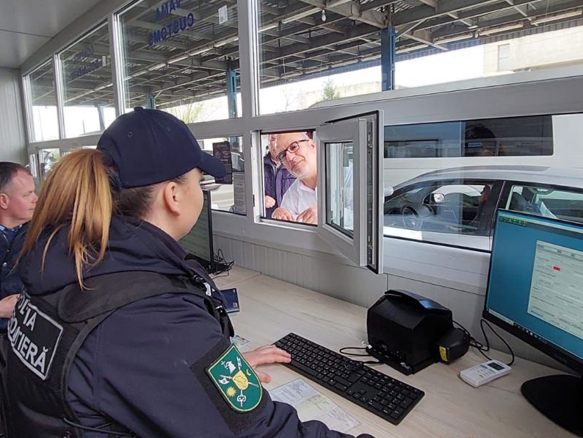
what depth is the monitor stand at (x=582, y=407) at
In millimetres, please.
1007 mm

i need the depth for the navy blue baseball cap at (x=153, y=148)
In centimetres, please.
94.4 cm

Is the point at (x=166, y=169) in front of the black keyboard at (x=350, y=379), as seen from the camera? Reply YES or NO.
YES

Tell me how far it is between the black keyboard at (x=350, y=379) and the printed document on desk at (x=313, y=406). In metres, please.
0.123 m

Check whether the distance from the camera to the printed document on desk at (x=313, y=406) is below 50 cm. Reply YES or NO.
NO

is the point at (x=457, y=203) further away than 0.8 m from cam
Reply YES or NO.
YES

